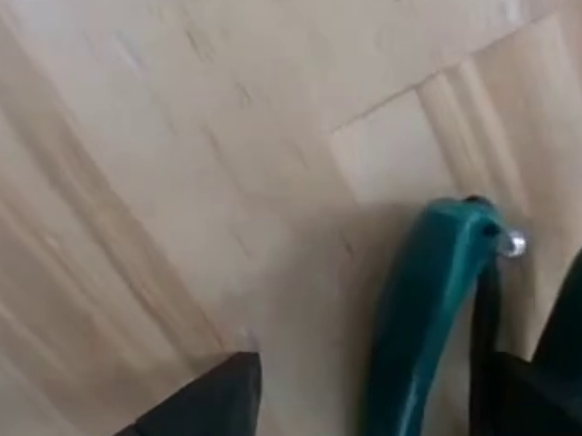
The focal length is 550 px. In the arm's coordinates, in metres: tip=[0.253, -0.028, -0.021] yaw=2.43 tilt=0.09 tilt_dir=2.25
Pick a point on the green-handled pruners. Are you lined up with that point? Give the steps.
Green-handled pruners: at (414, 413)
Where the gripper would land: (381, 370)
Gap right in the picture: about 0.004 m
Gap up in the picture: about -0.002 m
Picture right, in the arm's axes = (cos(yaw), sin(yaw)) = (cos(2.43), sin(2.43)) = (-0.757, 0.653)
Picture up, in the arm's axes = (-sin(yaw), cos(yaw)) = (-0.653, -0.757)
Move = gap right * picture right + gap up * picture up = 0.004 * (-0.757, 0.653) + (-0.002) * (-0.653, -0.757) = (-0.002, 0.004) m
Target = tip + move = (0.253, -0.028) + (-0.002, 0.004) = (0.251, -0.024) m
Length of the move = sqrt((-0.002)^2 + 0.004^2) = 0.004 m
Lined up (within 0.02 m)? 0.004 < 0.02, so yes
